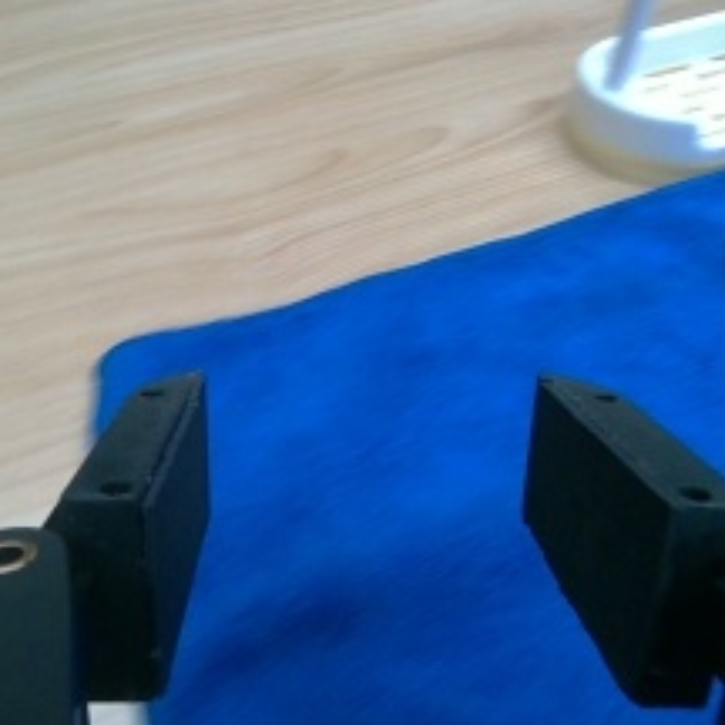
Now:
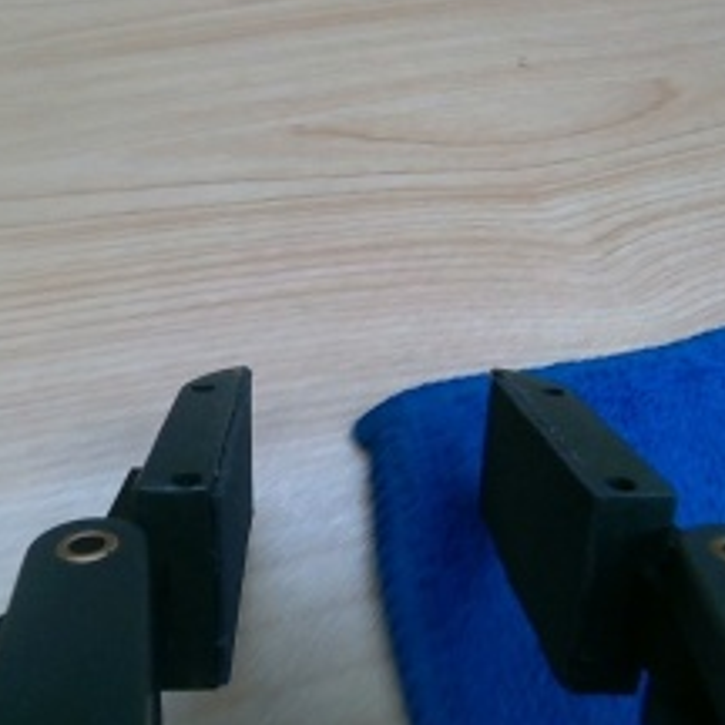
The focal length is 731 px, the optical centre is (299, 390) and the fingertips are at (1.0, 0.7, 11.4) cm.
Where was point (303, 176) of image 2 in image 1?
[86, 240]
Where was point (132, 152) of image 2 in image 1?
out of view
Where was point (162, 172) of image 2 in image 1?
out of view
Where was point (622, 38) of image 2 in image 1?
[318, 126]
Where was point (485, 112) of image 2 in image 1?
[213, 185]
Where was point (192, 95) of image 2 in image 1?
[21, 201]
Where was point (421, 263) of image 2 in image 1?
[153, 280]
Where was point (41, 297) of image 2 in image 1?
out of view
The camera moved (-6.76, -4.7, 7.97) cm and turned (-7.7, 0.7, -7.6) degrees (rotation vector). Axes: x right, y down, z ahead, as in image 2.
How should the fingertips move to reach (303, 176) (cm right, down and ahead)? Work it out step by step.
Match in image 1: (86, 240)
Lens distortion: small
With the camera's turn undone = (86, 240) rotated by (7.7, -0.7, 7.6) degrees = (97, 104)
Parallax in x = 97 - 303 = -206 px
Pixels from centre = 97 - 299 = -202 px
Depth = (focal length * move right - pixels from centre * move ahead) / parallax = (731 * (-6.76) - (-202) * 7.97) / (-206) = (-4941.56 - (-1609.94)) / (-206) = -3331.62 / (-206) = 16.2 cm
Right of the camera = (x - centre x) * depth / focal length = (303 - 299) * 16.2 / 731 = 0.1 cm
Down from the camera = (y - centre y) * depth / focal length = (176 - 390) * 16.2 / 731 = -4.7 cm
Offset = (right, down, depth) - fingertips = (0.1, -4.7, 16.2) - (1.0, 0.7, 11.4) = (-0.9, -5.4, 4.8) cm
Between the fingers? no
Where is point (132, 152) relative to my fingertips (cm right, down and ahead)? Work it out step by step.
Match in image 1: out of view, so can't triangulate
Depth by eye ≈ 16.2 cm
Right of the camera = (x - centre x) * depth / focal length = (132 - 299) * 16.2 / 731 = -3.7 cm
Down from the camera = (y - centre y) * depth / focal length = (152 - 390) * 16.2 / 731 = -5.3 cm
Offset = (right, down, depth) - fingertips = (-3.7, -5.3, 16.2) - (1.0, 0.7, 11.4) = (-4.7, -6.0, 4.8) cm
Between the fingers? no
